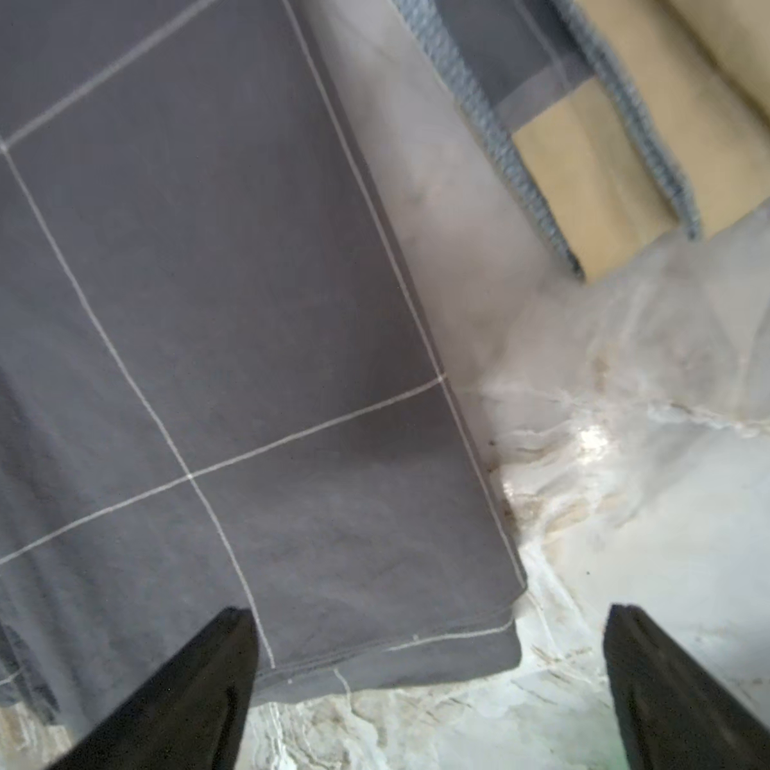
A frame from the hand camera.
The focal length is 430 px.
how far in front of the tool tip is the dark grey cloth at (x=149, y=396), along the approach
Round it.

0.05m.

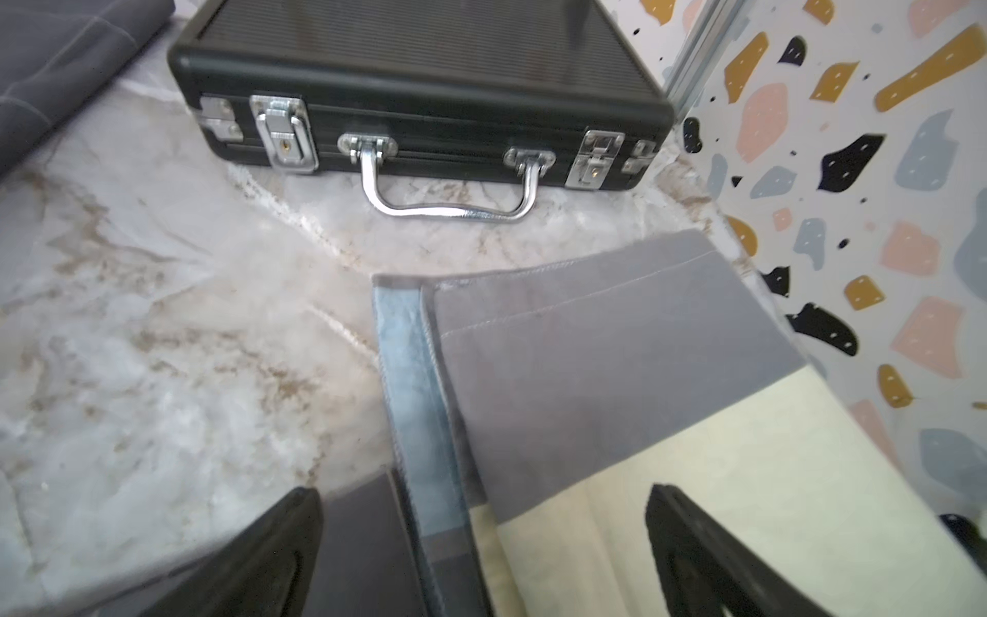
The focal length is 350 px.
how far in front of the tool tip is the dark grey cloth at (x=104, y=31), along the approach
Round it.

0.23m.

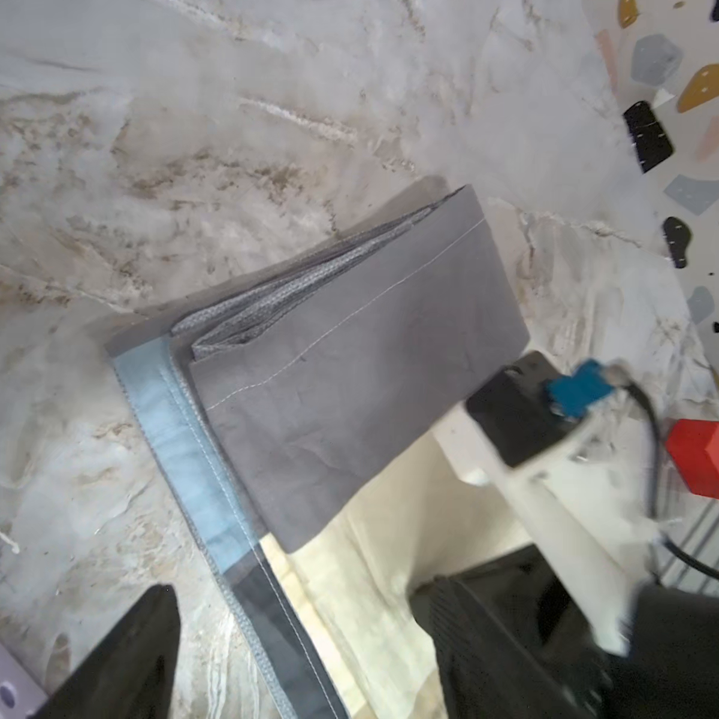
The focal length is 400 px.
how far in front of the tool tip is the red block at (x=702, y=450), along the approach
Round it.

0.19m.

